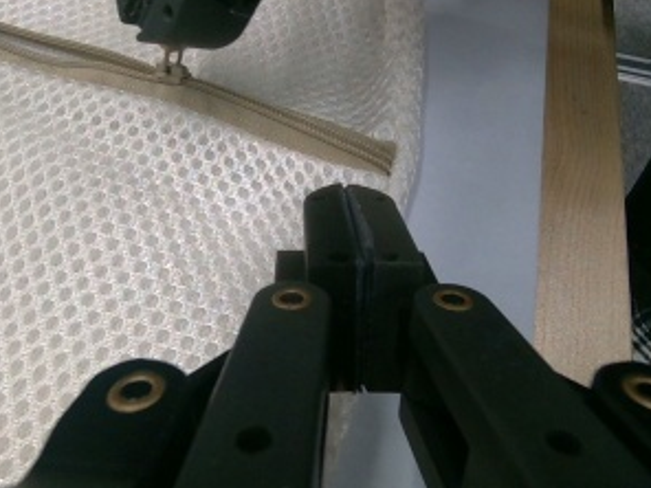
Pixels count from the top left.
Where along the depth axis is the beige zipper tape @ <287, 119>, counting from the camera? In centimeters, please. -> Close to 12.3 cm.
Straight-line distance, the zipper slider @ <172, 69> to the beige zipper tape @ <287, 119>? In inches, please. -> I get 1.3 in.
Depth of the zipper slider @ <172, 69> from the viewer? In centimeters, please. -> The depth is 12.5 cm.
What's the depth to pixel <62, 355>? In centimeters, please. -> Its depth is about 9.4 cm.
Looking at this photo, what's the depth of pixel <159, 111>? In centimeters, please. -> That's 12.2 cm.
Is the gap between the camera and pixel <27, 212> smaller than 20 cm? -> Yes.
